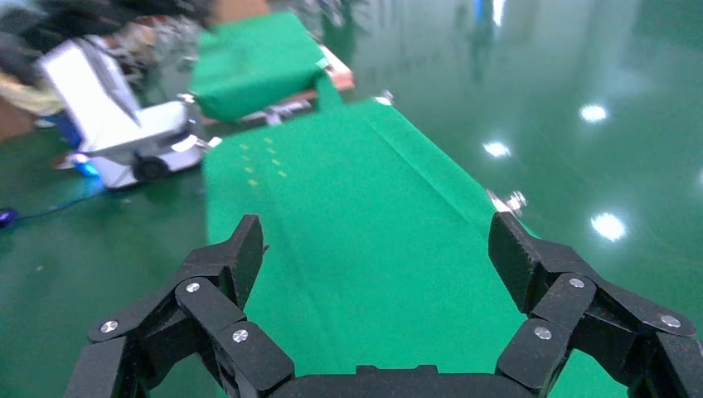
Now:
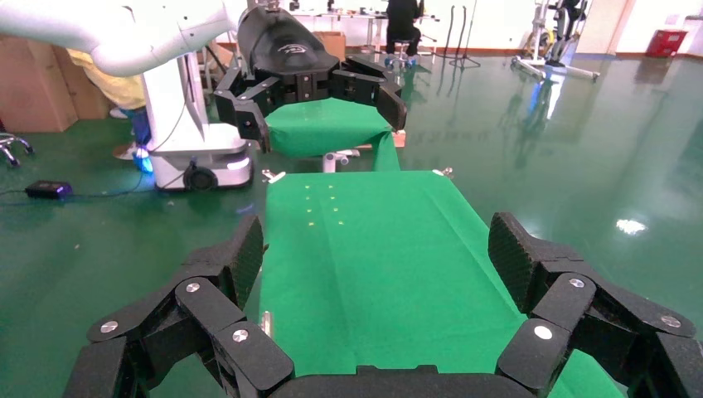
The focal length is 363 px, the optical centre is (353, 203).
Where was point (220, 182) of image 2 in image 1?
[171, 167]
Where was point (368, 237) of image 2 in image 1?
[313, 183]
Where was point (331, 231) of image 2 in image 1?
[274, 187]
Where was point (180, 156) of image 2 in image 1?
[120, 150]
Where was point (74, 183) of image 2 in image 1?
[19, 206]
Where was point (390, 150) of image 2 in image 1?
[331, 90]
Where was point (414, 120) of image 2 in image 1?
[361, 57]
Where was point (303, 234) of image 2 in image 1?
[246, 196]
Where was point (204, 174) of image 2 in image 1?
[152, 163]
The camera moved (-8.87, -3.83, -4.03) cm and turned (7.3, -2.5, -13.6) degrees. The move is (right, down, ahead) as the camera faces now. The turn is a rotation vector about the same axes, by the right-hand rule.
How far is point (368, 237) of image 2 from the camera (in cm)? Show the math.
Same point in image 1: (313, 183)
Lens distortion: small
Corrected for the turn = (313, 183) rotated by (-7.3, 2.5, 13.6) degrees = (329, 222)
Shift in x = 329 - 368 = -39 px
Pixels from centre = 329 - 353 = -24 px
Depth = (focal length * move right - pixels from centre * move ahead) / shift = (363 * (-8.87) - (-24) * (-4.03)) / (-39) = (-3219.81 - 96.72) / (-39) = -3316.53 / (-39) = 85.0 cm
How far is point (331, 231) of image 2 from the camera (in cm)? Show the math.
Same point in image 1: (274, 187)
Lens distortion: small
Corrected for the turn = (274, 187) rotated by (-7.3, 2.5, 13.6) degrees = (291, 217)
Shift in x = 291 - 331 = -40 px
Pixels from centre = 291 - 353 = -62 px
Depth = (focal length * move right - pixels from centre * move ahead) / shift = (363 * (-8.87) - (-62) * (-4.03)) / (-40) = (-3219.81 - 249.86) / (-40) = -3469.67 / (-40) = 86.7 cm
